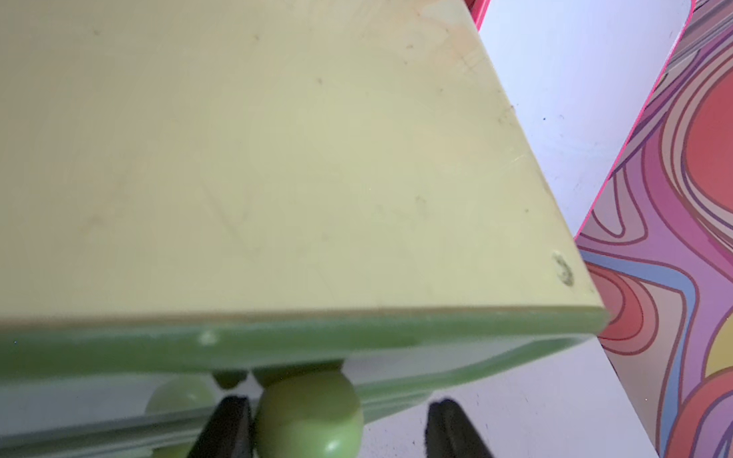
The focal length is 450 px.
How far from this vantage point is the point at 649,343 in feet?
2.05

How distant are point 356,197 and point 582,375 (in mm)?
535

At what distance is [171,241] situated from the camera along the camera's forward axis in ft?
0.20

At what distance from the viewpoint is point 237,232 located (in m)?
0.07

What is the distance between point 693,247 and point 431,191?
0.62m

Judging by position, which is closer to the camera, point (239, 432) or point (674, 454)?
point (239, 432)

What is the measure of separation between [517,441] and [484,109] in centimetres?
36.2

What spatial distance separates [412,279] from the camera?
8.8 centimetres

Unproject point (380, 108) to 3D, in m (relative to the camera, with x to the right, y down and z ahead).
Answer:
(0.003, -0.028, 0.107)

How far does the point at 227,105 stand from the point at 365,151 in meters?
0.03

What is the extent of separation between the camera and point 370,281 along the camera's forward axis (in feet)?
0.27

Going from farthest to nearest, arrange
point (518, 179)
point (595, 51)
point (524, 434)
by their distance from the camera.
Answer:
point (524, 434) → point (595, 51) → point (518, 179)

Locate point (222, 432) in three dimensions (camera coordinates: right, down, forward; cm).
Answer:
(-2.6, 3.4, 8.4)

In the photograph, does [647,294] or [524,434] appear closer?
[524,434]

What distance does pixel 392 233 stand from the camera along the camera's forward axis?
0.295 feet

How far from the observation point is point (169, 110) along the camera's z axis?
0.07 meters

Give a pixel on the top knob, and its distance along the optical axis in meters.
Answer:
(309, 435), 0.092 meters

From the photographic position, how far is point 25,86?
0.190ft
